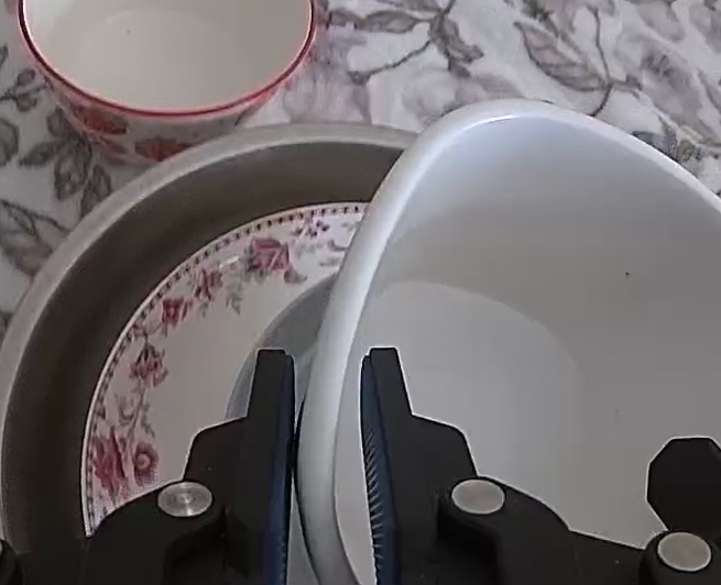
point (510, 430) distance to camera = 17.0 centimeters
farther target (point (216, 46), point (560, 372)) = point (216, 46)
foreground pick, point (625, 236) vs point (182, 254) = point (625, 236)
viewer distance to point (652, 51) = 39.4 centimeters
